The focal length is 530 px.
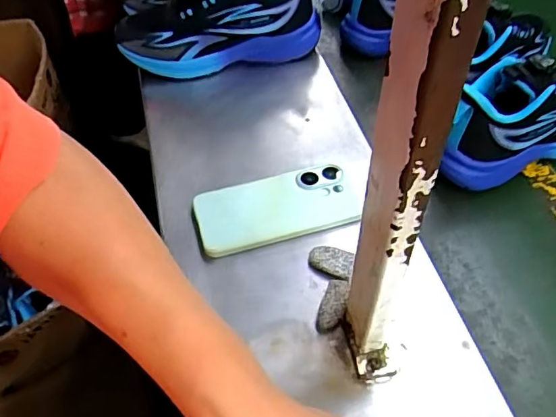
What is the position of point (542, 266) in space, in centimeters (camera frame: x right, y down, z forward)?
(25.2, 5.5, 49.9)

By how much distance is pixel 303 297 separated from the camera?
18.36 inches

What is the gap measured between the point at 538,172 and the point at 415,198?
1.205 feet

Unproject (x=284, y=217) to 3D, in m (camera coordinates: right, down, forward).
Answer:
(0.006, 0.009, 0.515)

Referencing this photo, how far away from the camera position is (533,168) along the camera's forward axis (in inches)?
22.67

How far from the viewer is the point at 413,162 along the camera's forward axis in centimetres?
25.4

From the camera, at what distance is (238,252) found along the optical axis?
499 mm

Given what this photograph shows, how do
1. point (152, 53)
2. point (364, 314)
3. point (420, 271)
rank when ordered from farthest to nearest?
point (152, 53)
point (420, 271)
point (364, 314)

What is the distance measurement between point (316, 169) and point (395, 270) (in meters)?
0.233

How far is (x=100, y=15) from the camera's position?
1284 mm

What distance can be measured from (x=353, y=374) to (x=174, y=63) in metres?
0.443

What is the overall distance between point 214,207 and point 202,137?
0.125 m

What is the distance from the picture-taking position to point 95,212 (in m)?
0.246

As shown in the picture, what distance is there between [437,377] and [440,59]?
291 mm

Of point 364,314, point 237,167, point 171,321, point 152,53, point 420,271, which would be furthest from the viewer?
point 152,53

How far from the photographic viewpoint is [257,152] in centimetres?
58.9

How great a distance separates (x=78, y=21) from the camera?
1.289m

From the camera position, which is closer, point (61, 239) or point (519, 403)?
point (61, 239)

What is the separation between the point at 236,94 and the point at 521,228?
0.388 m

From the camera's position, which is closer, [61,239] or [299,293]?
[61,239]

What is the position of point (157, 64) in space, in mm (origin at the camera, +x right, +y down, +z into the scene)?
(-153, -183, 669)

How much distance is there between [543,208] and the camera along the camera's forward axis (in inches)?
21.58

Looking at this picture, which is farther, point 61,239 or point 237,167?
point 237,167
